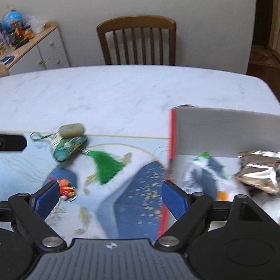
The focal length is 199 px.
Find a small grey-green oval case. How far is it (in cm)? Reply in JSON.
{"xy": [72, 130], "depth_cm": 36.7}
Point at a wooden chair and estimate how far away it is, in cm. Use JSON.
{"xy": [137, 22], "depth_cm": 95.5}
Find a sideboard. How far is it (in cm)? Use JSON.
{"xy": [38, 47], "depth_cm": 96.5}
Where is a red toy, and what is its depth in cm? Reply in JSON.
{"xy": [65, 187], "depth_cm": 32.8}
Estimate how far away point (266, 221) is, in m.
0.057
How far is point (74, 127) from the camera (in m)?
0.372
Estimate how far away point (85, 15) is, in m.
1.058
